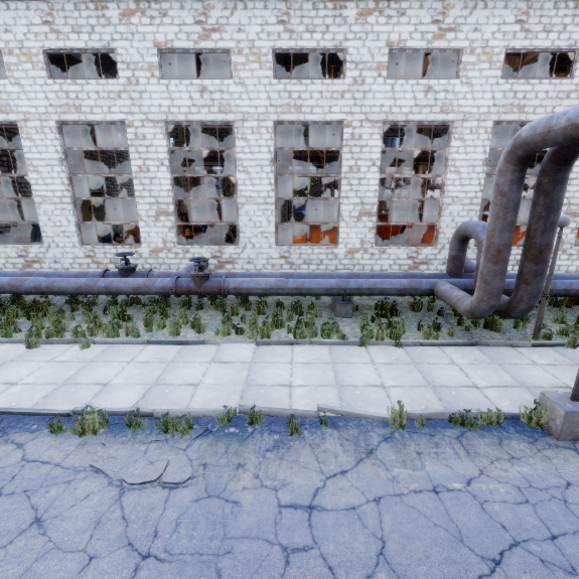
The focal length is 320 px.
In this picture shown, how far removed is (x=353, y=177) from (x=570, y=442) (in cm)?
1150

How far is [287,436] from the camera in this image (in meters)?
5.43

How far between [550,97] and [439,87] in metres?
4.48

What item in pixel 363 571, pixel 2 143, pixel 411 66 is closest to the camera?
pixel 363 571

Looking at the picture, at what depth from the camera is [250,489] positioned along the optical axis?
175 inches

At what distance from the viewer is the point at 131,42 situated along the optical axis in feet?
42.0

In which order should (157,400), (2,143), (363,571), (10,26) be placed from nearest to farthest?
(363,571) → (157,400) → (10,26) → (2,143)

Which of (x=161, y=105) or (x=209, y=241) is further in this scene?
(x=209, y=241)

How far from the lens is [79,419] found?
211 inches

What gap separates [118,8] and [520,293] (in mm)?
16865

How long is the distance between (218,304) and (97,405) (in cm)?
573

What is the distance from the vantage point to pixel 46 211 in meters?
14.6

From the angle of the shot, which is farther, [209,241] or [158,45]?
[209,241]

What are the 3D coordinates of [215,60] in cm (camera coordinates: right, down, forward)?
(-412, -1284, 1846)

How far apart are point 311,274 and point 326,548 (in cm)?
877

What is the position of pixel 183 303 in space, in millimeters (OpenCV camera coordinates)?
(-3851, 531, 11829)

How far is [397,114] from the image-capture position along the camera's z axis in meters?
13.2

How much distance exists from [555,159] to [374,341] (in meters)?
5.74

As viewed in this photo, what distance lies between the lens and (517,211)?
7.19 m

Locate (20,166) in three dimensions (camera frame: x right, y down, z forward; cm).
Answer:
(-1484, -676, 1821)

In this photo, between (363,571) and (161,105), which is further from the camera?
(161,105)

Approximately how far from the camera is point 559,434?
521cm

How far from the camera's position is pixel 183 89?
13.2 meters
